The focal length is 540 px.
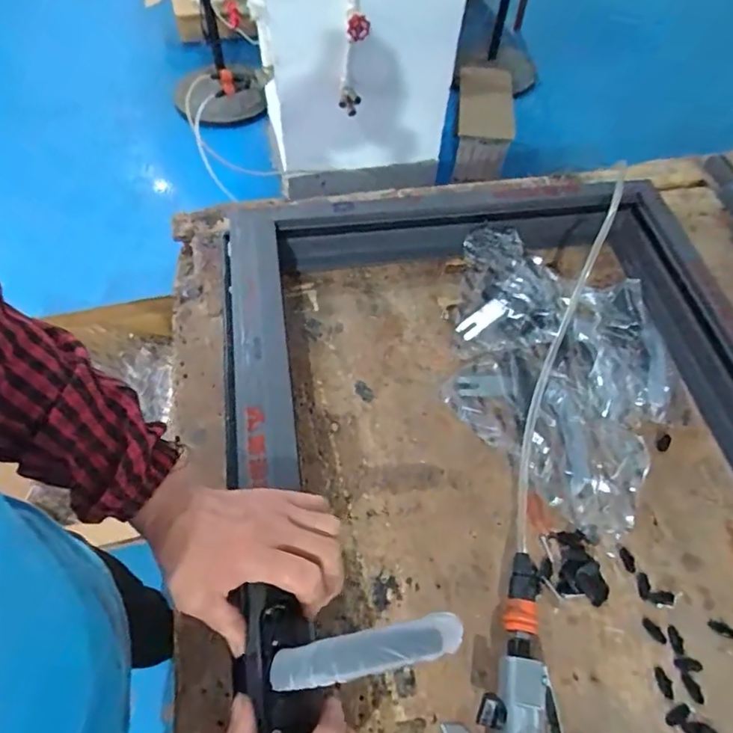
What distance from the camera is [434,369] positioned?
1.980 feet

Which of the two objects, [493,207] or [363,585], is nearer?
[363,585]

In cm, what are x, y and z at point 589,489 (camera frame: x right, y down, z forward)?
(21.3, 11.8, 51.3)

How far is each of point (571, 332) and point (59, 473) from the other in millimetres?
508

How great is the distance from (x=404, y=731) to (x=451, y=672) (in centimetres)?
5.6

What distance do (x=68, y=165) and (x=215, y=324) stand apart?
2.196 m

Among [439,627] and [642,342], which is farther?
[642,342]

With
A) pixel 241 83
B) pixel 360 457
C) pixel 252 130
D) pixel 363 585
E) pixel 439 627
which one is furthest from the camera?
pixel 252 130

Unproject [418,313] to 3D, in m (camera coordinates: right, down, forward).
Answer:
(0.062, -0.063, 0.636)

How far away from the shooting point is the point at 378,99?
4.889 feet

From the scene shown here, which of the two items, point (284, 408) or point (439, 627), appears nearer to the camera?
point (439, 627)

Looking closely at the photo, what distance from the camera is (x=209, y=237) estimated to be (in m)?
0.700

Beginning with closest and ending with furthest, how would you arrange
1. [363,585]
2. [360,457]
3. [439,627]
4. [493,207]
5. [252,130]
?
[439,627] → [363,585] → [360,457] → [493,207] → [252,130]

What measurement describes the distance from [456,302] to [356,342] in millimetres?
136

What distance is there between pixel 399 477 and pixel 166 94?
227.6 centimetres

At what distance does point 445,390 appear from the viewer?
575 mm

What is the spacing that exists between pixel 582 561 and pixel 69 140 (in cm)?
268.1

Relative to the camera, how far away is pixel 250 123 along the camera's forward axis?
212.7 cm

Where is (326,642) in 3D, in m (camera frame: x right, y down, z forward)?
(-0.025, 0.173, 0.336)

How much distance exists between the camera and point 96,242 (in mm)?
2267

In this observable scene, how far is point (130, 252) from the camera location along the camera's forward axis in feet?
7.441

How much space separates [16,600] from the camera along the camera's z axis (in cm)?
22.9

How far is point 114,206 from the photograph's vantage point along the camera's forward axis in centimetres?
223.0
